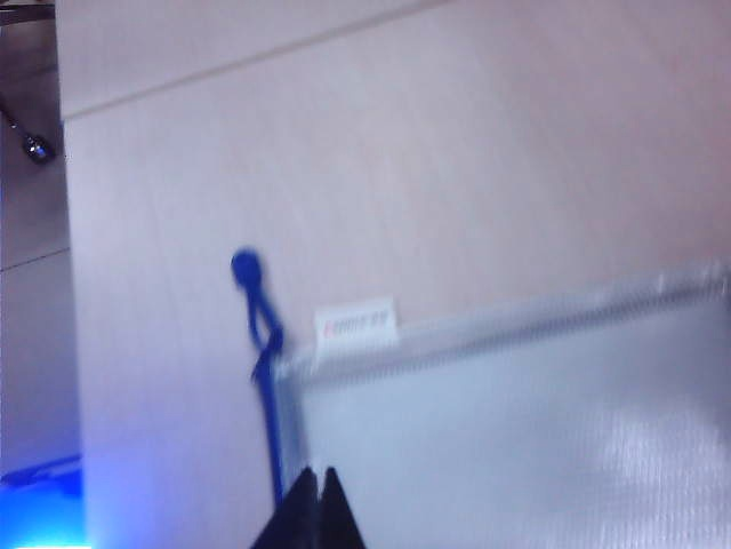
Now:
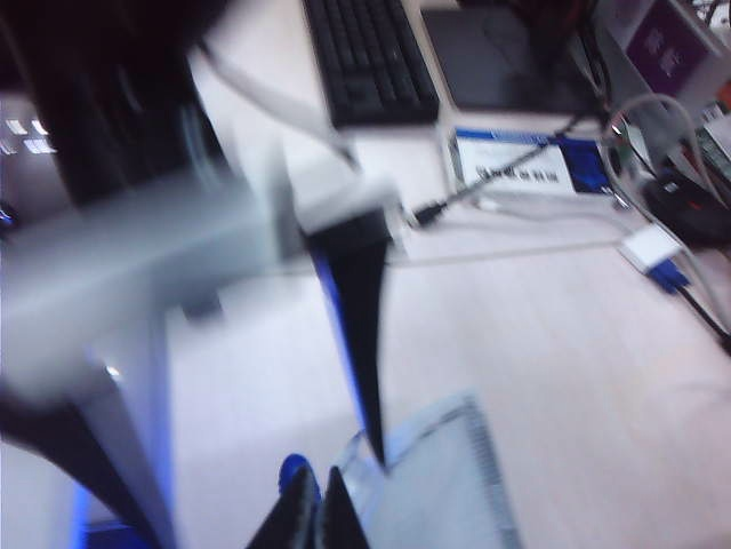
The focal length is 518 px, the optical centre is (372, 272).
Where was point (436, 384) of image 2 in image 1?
[449, 188]
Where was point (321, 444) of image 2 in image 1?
[285, 305]
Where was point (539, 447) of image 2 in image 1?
[632, 241]
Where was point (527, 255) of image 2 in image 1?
out of view
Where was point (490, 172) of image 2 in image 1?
out of view
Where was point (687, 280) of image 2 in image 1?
out of view
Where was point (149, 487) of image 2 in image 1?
moved
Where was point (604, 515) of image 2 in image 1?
out of view
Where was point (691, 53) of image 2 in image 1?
out of view
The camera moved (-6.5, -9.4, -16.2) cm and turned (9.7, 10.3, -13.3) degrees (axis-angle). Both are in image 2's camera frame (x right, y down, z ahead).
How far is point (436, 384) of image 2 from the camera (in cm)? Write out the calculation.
Same point in image 1: (449, 188)
Lens distortion: small
Without the rotation = (449, 188) rotated by (-9.7, -10.3, 13.3) degrees = (362, 285)
Disparity in y = 285 - 384 = -99 px
Pixels from centre = 285 - 272 = 13 px
Depth = (focal length * move down - pixels from centre * move ahead) / disparity = (518 * (-9.4) - 13 * (-16.2)) / (-99) = (-4869.2 - (-210.6)) / (-99) = -4658.6 / (-99) = 47.1 cm
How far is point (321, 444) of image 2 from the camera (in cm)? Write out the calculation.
Same point in image 1: (285, 305)
Lens distortion: small
Without the rotation = (285, 305) rotated by (-9.7, -10.3, 13.3) degrees = (166, 364)
Disparity in x = 166 - 321 = -155 px
Pixels from centre = 166 - 372 = -206 px
Depth = (focal length * move right - pixels from centre * move ahead) / disparity = (518 * (-6.5) - (-206) * (-16.2)) / (-155) = (-3367 - 3337.2) / (-155) = -6704.2 / (-155) = 43.3 cm
